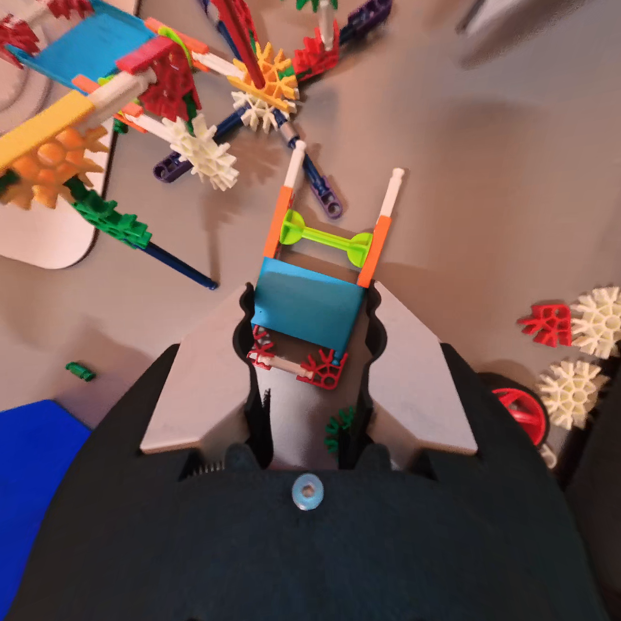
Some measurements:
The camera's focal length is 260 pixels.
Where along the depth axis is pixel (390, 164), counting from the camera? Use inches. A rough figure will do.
From the lens, pixel (390, 164) is about 6 inches away.

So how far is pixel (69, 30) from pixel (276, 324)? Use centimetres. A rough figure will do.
The 3D distance between pixel (69, 30) and pixel (276, 324) comes to 20 centimetres.

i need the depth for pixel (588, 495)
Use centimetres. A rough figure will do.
The estimated depth of pixel (588, 495) from the camera is 13 centimetres.

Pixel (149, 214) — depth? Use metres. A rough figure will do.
Along the camera's viewing axis, pixel (149, 214) is 0.17 metres out.

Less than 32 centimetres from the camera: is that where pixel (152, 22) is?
Yes

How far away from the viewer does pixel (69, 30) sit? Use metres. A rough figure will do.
Looking through the camera, pixel (69, 30) is about 0.15 metres away.

